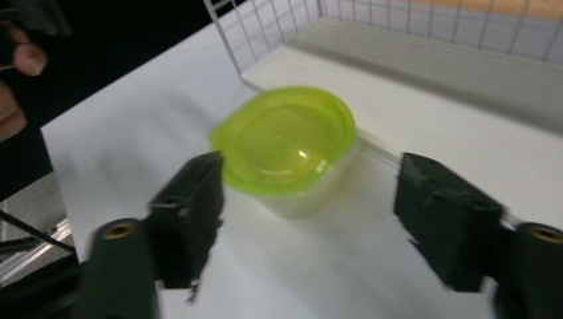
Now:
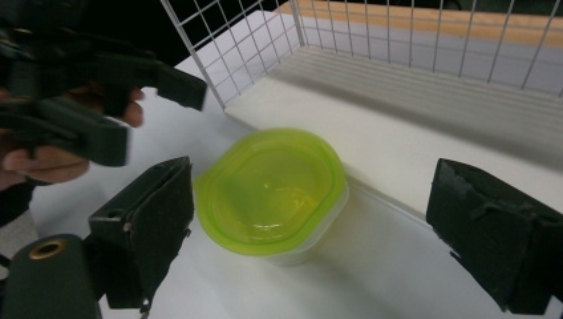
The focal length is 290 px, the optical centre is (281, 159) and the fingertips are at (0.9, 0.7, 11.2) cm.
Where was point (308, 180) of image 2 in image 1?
[319, 134]
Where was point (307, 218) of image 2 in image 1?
[314, 168]
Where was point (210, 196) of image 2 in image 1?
[224, 144]
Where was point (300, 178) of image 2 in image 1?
[311, 132]
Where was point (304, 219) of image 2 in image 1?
[312, 169]
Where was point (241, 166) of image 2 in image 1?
[256, 119]
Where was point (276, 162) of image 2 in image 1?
[290, 117]
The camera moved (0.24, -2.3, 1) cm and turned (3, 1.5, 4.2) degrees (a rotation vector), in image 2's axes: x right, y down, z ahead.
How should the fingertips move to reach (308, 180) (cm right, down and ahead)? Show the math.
In image 1: (319, 134)
Lens distortion: small
Without the rotation = (319, 134) rotated by (-3, -1.5, -4.2) degrees = (310, 147)
Disparity in y = 147 − 180 = -33 px
Pixels from centre = 147 − 159 = -12 px
Depth = (focal length × move down − pixels from centre × move ahead) / disparity = (290 × (-2.3) − (-12) × 1) / (-33) = (-667 − (-12)) / (-33) = -655 / (-33) = 19.8 cm
Right of the camera = (x − centre x) × depth / focal length = (308 − 281) × 19.8 / 290 = 1.8 cm
Down from the camera = (y − centre y) × depth / focal length = (180 − 159) × 19.8 / 290 = 1.4 cm
From the fingertips = (right, down, depth) − fingertips = (1.8, 1.4, 19.8) − (0.9, 0.7, 11.2) = (0.9, 0.7, 8.6) cm
Between the fingers? no
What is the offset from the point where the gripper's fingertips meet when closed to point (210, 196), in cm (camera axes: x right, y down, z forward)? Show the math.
In image 1: (224, 144)
Lens distortion: small
Without the rotation = (224, 144) rotated by (-3, -1.5, -4.2) degrees = (216, 164)
Disparity in y = 164 − 196 = -32 px
Pixels from centre = 164 − 159 = 5 px
Depth = (focal length × move down − pixels from centre × move ahead) / disparity = (290 × (-2.3) − 5 × 1) / (-32) = (-667 − 5) / (-32) = -672 / (-32) = 21.0 cm
Right of the camera = (x − centre x) × depth / focal length = (210 − 281) × 21.0 / 290 = -5.1 cm
Down from the camera = (y − centre y) × depth / focal length = (196 − 159) × 21.0 / 290 = 2.7 cm
From the fingertips = (right, down, depth) − fingertips = (-5.1, 2.7, 21.0) − (0.9, 0.7, 11.2) = (-6.0, 2.0, 9.8) cm
Between the fingers? no
